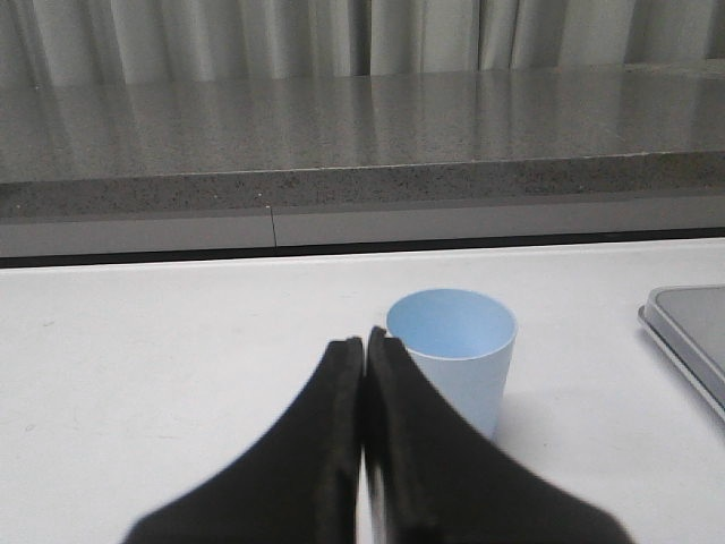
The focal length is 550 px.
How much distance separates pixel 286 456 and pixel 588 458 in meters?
0.308

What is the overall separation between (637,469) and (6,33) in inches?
50.22

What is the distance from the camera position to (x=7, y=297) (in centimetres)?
53.6

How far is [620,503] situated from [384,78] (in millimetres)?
890

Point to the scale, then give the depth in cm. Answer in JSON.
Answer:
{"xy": [689, 339], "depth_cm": 37.0}

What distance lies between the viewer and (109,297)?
1.732 ft

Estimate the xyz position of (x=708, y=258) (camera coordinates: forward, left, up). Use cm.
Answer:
(54.5, -33.6, -1.2)

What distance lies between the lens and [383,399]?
9.4cm

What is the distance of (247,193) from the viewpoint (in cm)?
56.2

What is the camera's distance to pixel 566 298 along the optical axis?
49.0 centimetres

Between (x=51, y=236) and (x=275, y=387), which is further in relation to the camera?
(x=51, y=236)

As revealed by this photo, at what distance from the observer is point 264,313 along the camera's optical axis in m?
0.491

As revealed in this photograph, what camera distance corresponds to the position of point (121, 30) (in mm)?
1079

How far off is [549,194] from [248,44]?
2.628 ft

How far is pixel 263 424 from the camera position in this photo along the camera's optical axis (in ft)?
1.203

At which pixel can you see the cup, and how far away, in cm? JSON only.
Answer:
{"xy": [453, 367], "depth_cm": 29.5}

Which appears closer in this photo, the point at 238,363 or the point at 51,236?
the point at 238,363

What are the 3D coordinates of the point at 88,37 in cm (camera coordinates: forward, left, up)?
(112.1, 54.9, 41.8)

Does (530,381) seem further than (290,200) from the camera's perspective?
No
